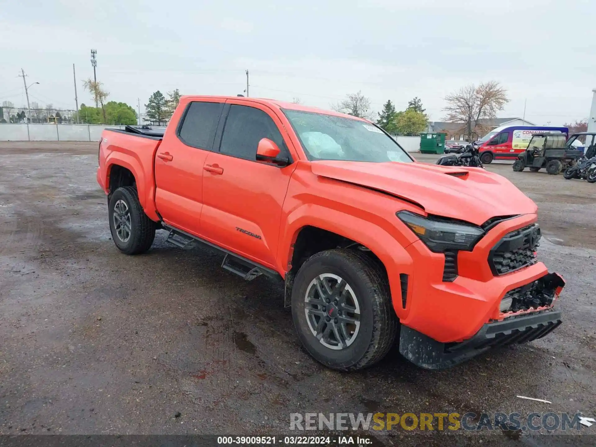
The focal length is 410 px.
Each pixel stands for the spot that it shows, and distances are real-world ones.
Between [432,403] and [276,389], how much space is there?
1.04 metres

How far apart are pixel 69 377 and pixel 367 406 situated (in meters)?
2.02

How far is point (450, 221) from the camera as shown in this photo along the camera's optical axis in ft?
8.13

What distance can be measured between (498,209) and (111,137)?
16.0 ft

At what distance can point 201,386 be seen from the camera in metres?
2.79

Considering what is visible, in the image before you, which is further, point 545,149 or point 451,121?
point 451,121

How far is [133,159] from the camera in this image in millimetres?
4953

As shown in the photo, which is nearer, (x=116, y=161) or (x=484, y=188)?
(x=484, y=188)

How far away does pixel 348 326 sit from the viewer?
2.93 meters

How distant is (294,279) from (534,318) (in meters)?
1.67

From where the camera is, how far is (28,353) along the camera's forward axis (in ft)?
10.2

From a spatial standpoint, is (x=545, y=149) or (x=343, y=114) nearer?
(x=343, y=114)

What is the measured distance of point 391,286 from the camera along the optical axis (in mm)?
2564

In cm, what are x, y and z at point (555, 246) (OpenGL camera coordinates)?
(421, -37, -677)

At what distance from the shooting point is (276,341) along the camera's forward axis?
11.3 ft

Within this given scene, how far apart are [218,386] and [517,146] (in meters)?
28.9

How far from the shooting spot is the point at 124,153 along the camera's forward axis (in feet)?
16.8

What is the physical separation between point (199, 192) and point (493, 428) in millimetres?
3077

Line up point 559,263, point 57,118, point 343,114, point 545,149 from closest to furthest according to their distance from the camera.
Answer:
point 343,114 < point 559,263 < point 545,149 < point 57,118

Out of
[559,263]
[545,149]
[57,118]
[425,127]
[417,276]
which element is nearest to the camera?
[417,276]

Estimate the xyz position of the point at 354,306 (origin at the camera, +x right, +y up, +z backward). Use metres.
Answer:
(0.38, -0.57, -2.82)

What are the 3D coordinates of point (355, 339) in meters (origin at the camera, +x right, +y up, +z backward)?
(0.39, -0.78, -2.80)

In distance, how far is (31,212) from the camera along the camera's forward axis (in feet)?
26.3
